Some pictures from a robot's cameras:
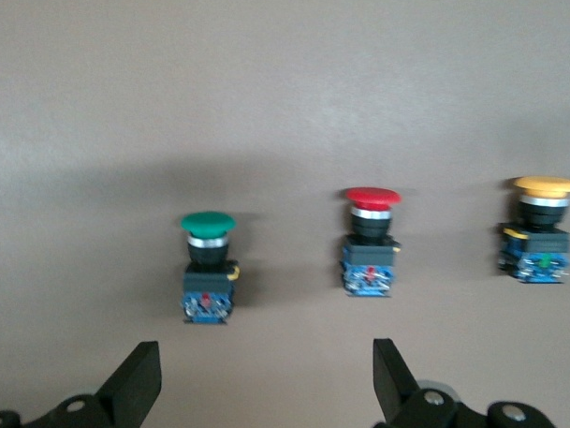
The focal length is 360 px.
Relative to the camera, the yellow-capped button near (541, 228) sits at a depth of 26.2 cm.
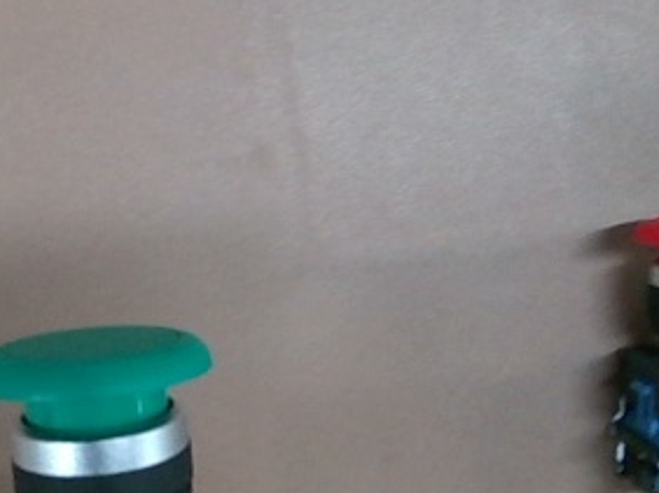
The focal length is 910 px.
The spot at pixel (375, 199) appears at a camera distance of 26.2 cm.
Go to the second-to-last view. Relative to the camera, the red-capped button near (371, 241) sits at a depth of 25.9 cm.
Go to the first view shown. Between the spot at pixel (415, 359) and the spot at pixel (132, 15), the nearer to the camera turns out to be the spot at pixel (132, 15).
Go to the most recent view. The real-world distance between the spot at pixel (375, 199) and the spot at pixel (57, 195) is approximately 9.0 cm.
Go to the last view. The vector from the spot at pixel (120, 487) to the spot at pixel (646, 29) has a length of 20.9 cm.
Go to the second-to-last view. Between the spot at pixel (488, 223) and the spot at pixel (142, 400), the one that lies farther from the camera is the spot at pixel (488, 223).
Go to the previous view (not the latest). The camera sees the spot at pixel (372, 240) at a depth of 25.8 cm.
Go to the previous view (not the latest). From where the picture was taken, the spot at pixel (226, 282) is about 25.9 cm away.
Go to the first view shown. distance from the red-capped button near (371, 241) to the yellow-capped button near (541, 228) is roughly 12.8 cm
